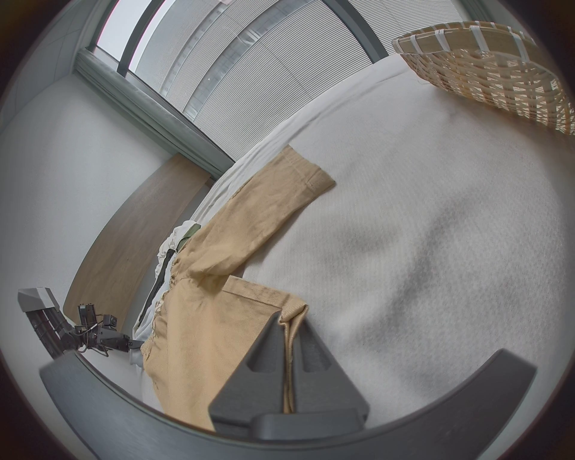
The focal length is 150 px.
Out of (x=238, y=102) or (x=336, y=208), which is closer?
(x=336, y=208)

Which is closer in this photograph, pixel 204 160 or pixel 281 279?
pixel 281 279

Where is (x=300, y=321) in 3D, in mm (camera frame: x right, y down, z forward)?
(7, 45, 71)

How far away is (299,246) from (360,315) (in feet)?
0.235

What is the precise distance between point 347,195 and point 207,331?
0.178 metres

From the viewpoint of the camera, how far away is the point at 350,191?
0.388 feet

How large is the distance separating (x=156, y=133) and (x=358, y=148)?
5.383ft

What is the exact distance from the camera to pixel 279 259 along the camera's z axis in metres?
0.133

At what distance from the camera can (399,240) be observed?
7.0 centimetres

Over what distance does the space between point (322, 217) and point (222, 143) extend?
1449mm

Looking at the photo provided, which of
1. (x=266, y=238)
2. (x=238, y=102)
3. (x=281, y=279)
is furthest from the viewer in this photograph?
(x=238, y=102)

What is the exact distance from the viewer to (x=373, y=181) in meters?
0.106

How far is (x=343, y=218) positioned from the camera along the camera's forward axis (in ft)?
0.353

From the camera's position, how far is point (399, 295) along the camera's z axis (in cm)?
5.6

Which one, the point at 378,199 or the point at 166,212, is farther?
the point at 166,212

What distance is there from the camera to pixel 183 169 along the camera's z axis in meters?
1.153

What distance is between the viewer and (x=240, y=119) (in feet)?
3.368

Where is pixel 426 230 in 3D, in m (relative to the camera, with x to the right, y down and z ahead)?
(0.069, 0.000, 0.061)

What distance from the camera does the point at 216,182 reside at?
4.134 feet

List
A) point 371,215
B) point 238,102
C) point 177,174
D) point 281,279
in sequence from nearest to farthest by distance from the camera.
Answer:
point 371,215
point 281,279
point 238,102
point 177,174

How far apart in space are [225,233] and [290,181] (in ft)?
0.409

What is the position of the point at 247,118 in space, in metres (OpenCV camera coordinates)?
(-0.299, -0.865, 1.017)

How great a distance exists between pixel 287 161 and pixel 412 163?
208 mm
